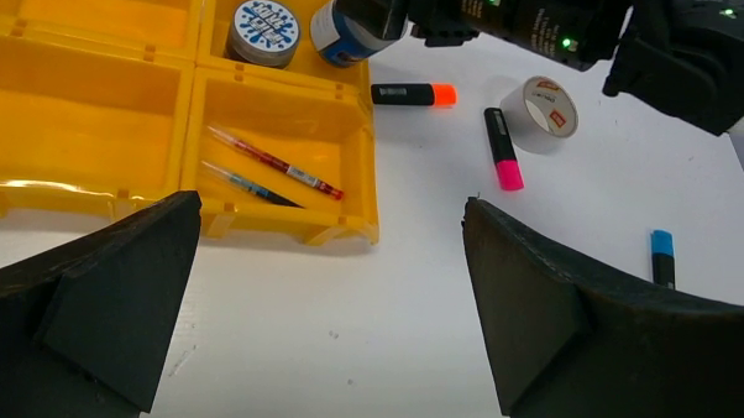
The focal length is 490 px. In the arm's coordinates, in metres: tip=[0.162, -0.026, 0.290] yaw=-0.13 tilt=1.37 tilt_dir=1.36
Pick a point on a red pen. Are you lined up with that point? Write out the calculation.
Red pen: at (220, 134)
Where the gripper would land if lowered vertically: (200, 320)
Gap right in the image ≈ -0.007 m (as if seen from straight overhead; perspective puts the point's pixel right of the landing spot)
Gap up in the image ≈ 0.160 m
Image right, in the arm's axes = (cos(yaw), sin(yaw)) = (cos(-0.13), sin(-0.13)) = (0.992, -0.130)
Image up, in the arm's axes = (-sin(yaw), cos(yaw)) = (0.130, 0.992)
Move = gap right · image right + gap up · image up = -0.007 · (0.992, -0.130) + 0.160 · (0.130, 0.992) = (0.014, 0.160) m
Goal = tip + move = (0.162, -0.026) + (0.014, 0.160) = (0.176, 0.134) m
Distance to move = √(0.014² + 0.160²) = 0.161 m
Lined up (within 0.02 m)? 0.161 ≥ 0.02, so no
